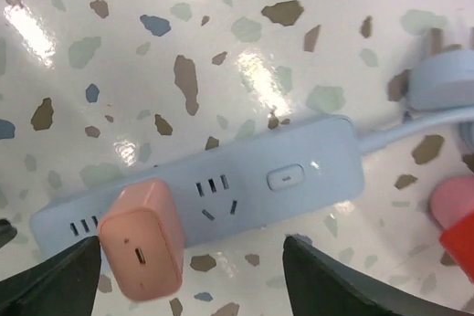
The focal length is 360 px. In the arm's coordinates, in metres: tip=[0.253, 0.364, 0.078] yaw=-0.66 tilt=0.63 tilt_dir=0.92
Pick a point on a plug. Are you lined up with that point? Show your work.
Plug: pixel (142, 243)
Going straight down, the gripper lands at: (192, 219)
Gap right in the picture ≈ -0.020 m
Gap up in the picture ≈ 0.002 m
Picture right, in the arm's axes = (cos(yaw), sin(yaw)) = (cos(-0.66), sin(-0.66)) = (0.790, -0.613)
Picture up, in the arm's axes = (-sin(yaw), cos(yaw)) = (0.613, 0.790)
Move = gap right × picture right + gap up × picture up = -0.020 × (0.790, -0.613) + 0.002 × (0.613, 0.790) = (-0.015, 0.014) m
New position = tip + move = (0.253, 0.364) + (-0.015, 0.014) = (0.238, 0.378) m
Distance to move = √((-0.015)² + 0.014²) = 0.021 m
Lined up (within 0.02 m)? 0.021 ≥ 0.02, so no
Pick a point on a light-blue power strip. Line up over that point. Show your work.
Light-blue power strip: pixel (283, 174)
Going straight down, the gripper lands at: (192, 219)
Gap right in the picture ≈ 0.046 m
Gap up in the picture ≈ 0.023 m
Picture right, in the arm's axes = (cos(yaw), sin(yaw)) = (cos(-0.66), sin(-0.66)) = (0.790, -0.613)
Picture up, in the arm's axes = (-sin(yaw), cos(yaw)) = (0.613, 0.790)
Move = gap right × picture right + gap up × picture up = 0.046 × (0.790, -0.613) + 0.023 × (0.613, 0.790) = (0.050, -0.010) m
New position = tip + move = (0.253, 0.364) + (0.050, -0.010) = (0.303, 0.354) m
Distance to move = √(0.050² + (-0.010)²) = 0.051 m
Lined up before the move (within 0.02 m)? 0.051 ≥ 0.02, so no
